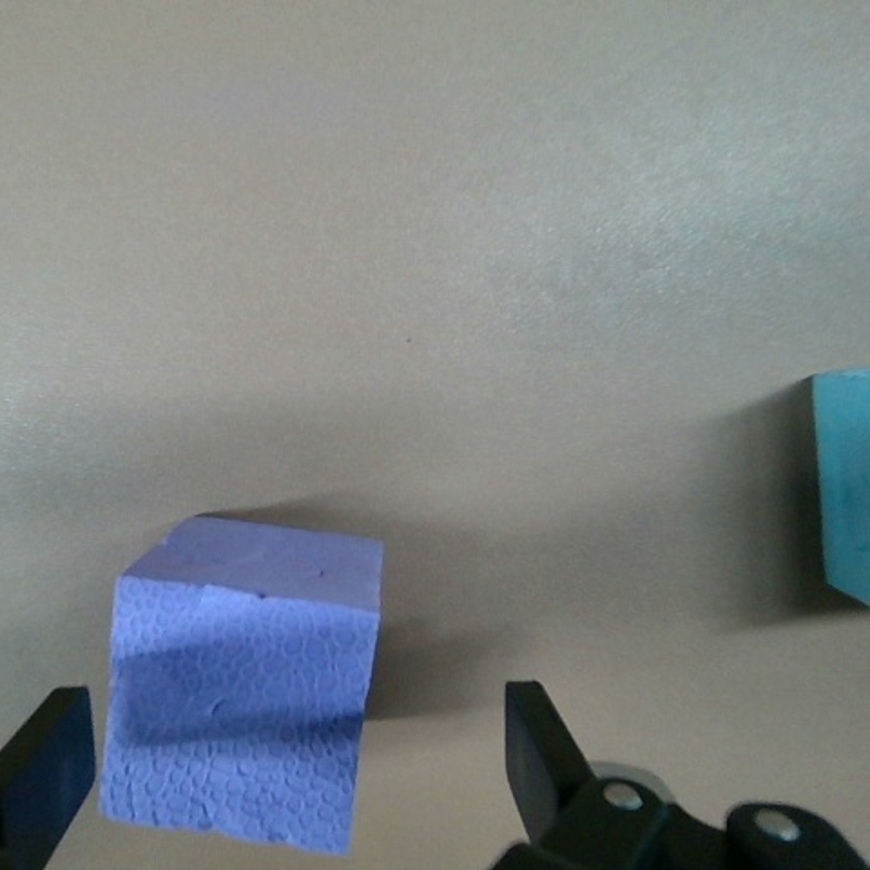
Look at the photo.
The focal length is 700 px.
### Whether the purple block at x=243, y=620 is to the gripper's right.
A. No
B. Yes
A

